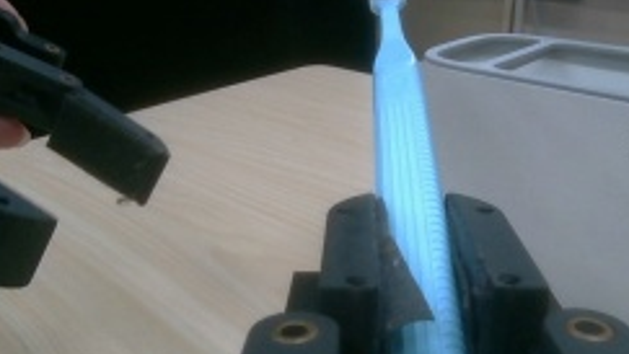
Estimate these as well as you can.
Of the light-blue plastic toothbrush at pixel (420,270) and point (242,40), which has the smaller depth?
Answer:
The light-blue plastic toothbrush at pixel (420,270)
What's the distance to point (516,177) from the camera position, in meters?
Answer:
0.236 m
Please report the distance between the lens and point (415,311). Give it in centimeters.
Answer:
7.3 cm
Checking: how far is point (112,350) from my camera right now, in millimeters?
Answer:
256 mm
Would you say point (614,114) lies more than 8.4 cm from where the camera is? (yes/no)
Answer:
Yes
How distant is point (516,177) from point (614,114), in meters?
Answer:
0.052 m
